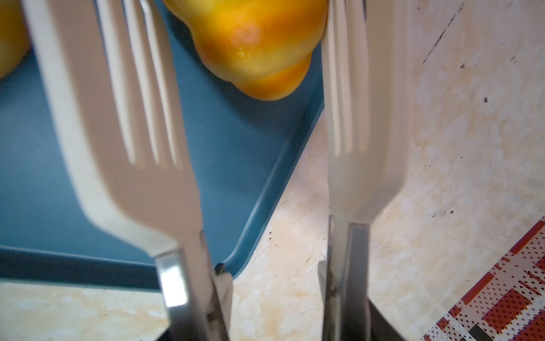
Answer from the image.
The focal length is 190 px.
Q: Is pixel (386, 327) or pixel (219, 207) the nearer one?
A: In this photo, of pixel (386, 327) and pixel (219, 207), the one closer to the camera is pixel (386, 327).
Q: Is pixel (399, 319) or pixel (457, 53) the nearer one?
A: In this photo, of pixel (399, 319) and pixel (457, 53), the one closer to the camera is pixel (457, 53).
Q: Is pixel (226, 51) or pixel (239, 268) the nearer one?
A: In this photo, of pixel (226, 51) and pixel (239, 268), the one closer to the camera is pixel (226, 51).
Q: Tell me the distance from the viewpoint to pixel (85, 326). (in inches)
A: Pixel (85, 326) sits 5.5 inches from the camera.
Q: how far is pixel (239, 268) from pixel (226, 51) in real life
(in inches)
A: In the real scene, pixel (226, 51) and pixel (239, 268) are separated by 5.2 inches, point to point.
Q: Could you tell me how far apart pixel (457, 53) and pixel (399, 319) really are? (in inches)
A: The 3D distance between pixel (457, 53) and pixel (399, 319) comes to 12.3 inches.
